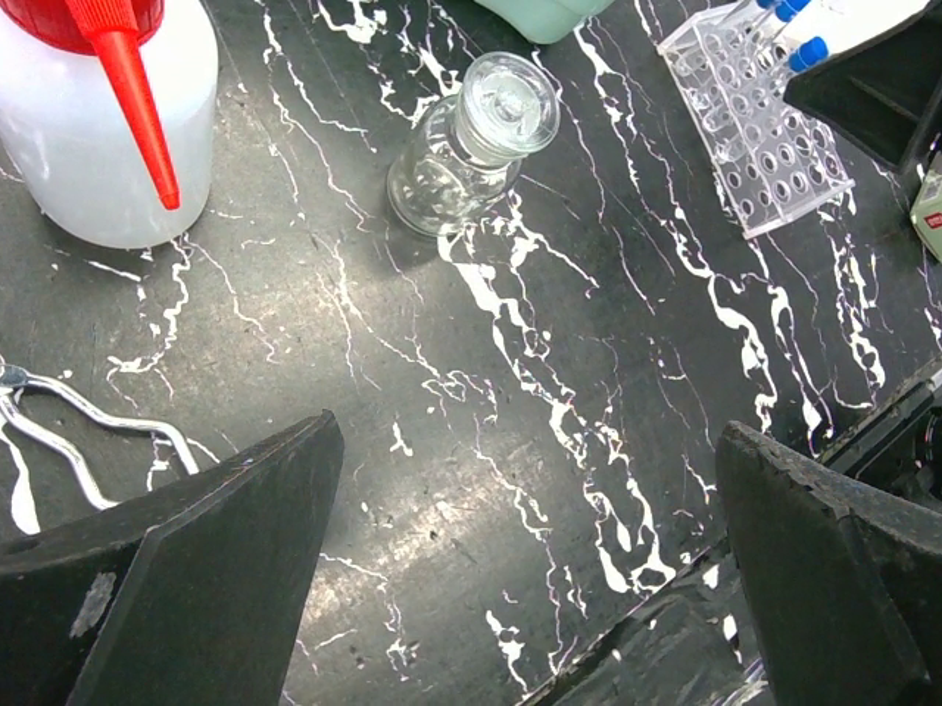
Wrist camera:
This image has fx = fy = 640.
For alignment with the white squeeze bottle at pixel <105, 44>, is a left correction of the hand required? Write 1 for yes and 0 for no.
1
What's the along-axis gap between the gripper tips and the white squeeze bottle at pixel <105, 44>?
4.2 cm
